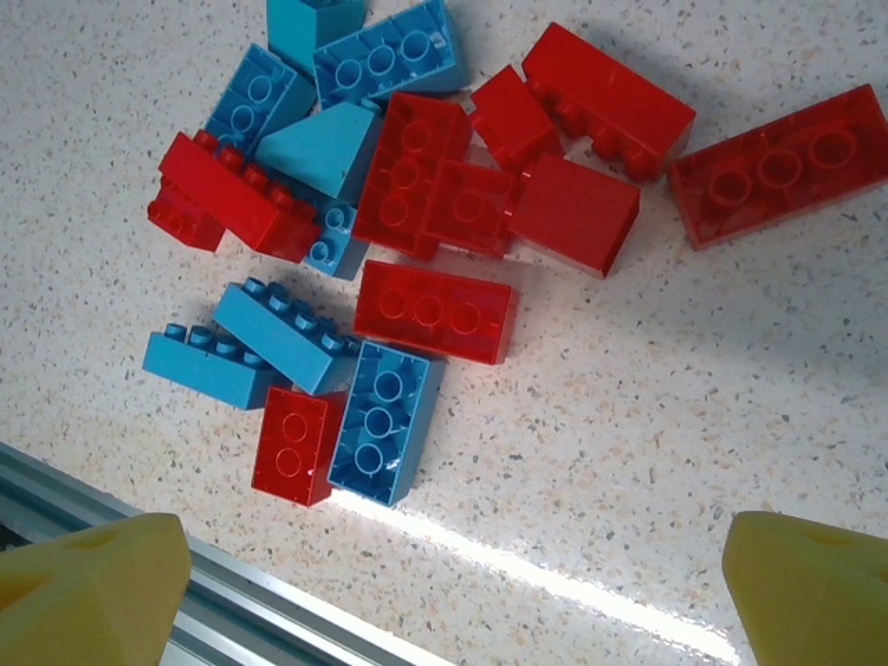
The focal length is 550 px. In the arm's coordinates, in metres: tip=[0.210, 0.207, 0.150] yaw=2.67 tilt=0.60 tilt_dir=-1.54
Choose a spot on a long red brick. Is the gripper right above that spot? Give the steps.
Long red brick: pixel (777, 164)
Where the gripper would land: (559, 440)
Offset right in the image ~ 0.080 m
Offset up in the image ~ 0.099 m
Image right, in the arm's axes = (cos(yaw), sin(yaw)) = (cos(2.67), sin(2.67)) = (-0.891, 0.454)
Image up, in the arm's axes = (-sin(yaw), cos(yaw)) = (-0.454, -0.891)
Move = offset right * image right + offset up * image up = 0.080 * (-0.891, 0.454) + 0.099 * (-0.454, -0.891) = (-0.116, -0.052) m
Target = tip + move = (0.210, 0.207) + (-0.116, -0.052) = (0.094, 0.155) m
Length of the move = sqrt((-0.116)**2 + (-0.052)**2) = 0.127 m
Lined up (within 0.02 m)? 0.127 >= 0.02, so no
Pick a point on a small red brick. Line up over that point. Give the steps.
Small red brick: pixel (300, 444)
Where the gripper would land: (559, 440)
Offset right in the image ~ -0.110 m
Offset up in the image ~ -0.003 m
Image right, in the arm's axes = (cos(yaw), sin(yaw)) = (cos(2.67), sin(2.67)) = (-0.891, 0.454)
Image up, in the arm's axes = (-sin(yaw), cos(yaw)) = (-0.454, -0.891)
Move = offset right * image right + offset up * image up = -0.110 * (-0.891, 0.454) + (-0.003) * (-0.454, -0.891) = (0.099, -0.047) m
Target = tip + move = (0.210, 0.207) + (0.099, -0.047) = (0.309, 0.160) m
Length of the move = sqrt(0.099**2 + (-0.047)**2) = 0.110 m
Lined up before moving (within 0.02 m)? 0.110 >= 0.02, so no
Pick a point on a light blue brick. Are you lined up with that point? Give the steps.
Light blue brick: pixel (380, 422)
Where the gripper would land: (559, 440)
Offset right in the image ~ -0.073 m
Offset up in the image ~ 0.008 m
Image right, in the arm's axes = (cos(yaw), sin(yaw)) = (cos(2.67), sin(2.67)) = (-0.891, 0.454)
Image up, in the arm's axes = (-sin(yaw), cos(yaw)) = (-0.454, -0.891)
Move = offset right * image right + offset up * image up = -0.073 * (-0.891, 0.454) + 0.008 * (-0.454, -0.891) = (0.061, -0.040) m
Target = tip + move = (0.210, 0.207) + (0.061, -0.040) = (0.271, 0.167) m
Length of the move = sqrt(0.061**2 + (-0.040)**2) = 0.073 m
Lined up (within 0.02 m)? 0.073 >= 0.02, so no
